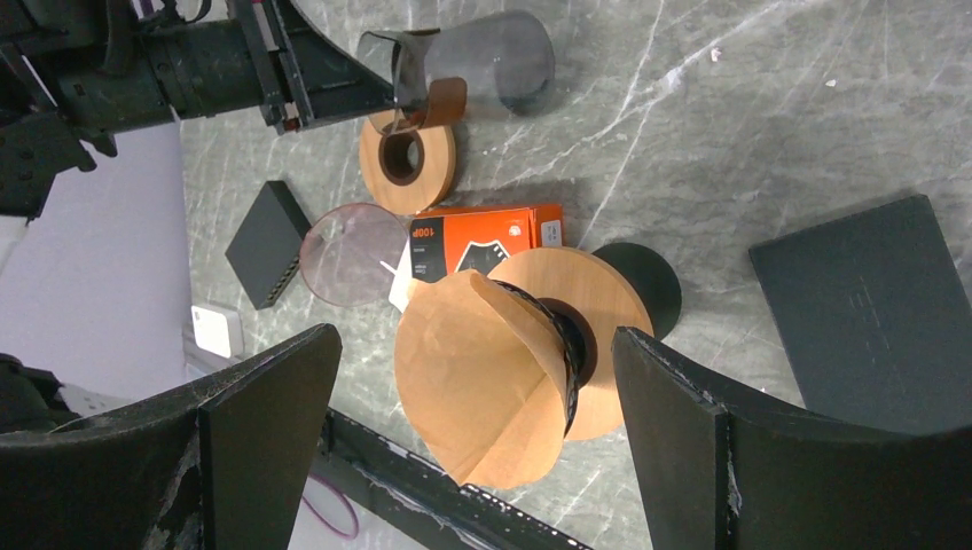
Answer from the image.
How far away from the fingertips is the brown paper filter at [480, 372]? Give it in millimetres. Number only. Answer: 138
